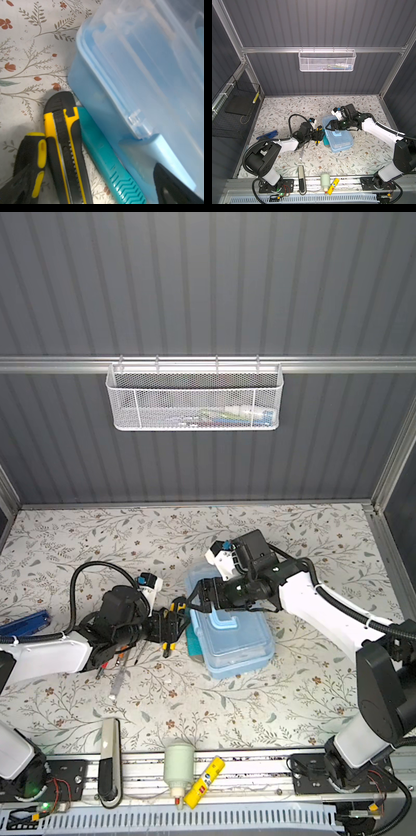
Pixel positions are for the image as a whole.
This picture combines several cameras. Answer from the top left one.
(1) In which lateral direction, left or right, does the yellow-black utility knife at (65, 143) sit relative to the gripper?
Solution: left
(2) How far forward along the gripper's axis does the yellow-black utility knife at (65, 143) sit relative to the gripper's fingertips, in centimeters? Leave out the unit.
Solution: 3.4
